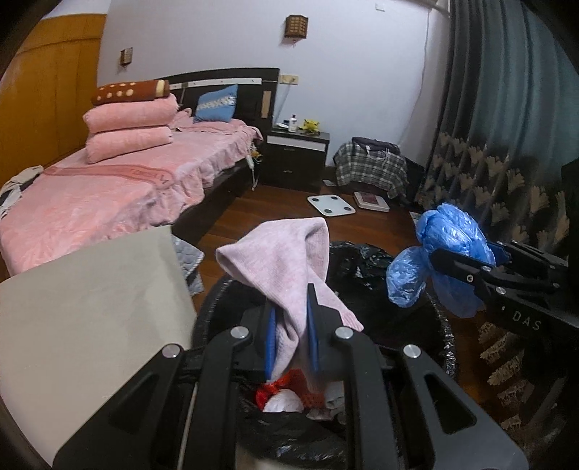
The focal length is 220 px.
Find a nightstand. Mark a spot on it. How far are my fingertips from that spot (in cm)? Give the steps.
Where the fingertips would meet: pixel (290, 295), depth ≈ 13.1 cm
Nightstand: pixel (294, 157), depth ≈ 165.9 cm
Forward = object depth - fingertip depth = 165.9 - 13.1 = 152.8 cm
Right of the fingertips ≈ 2.5 cm
Down from the fingertips ≈ -66.0 cm
Distance = √(forward² + right² + down²) = √(152.8² + 2.5² + (-66.0)²) = 166.5 cm
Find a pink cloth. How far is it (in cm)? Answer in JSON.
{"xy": [280, 256], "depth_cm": 11.6}
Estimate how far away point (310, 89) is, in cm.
164.9
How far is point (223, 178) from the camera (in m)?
1.263
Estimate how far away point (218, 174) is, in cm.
122.6
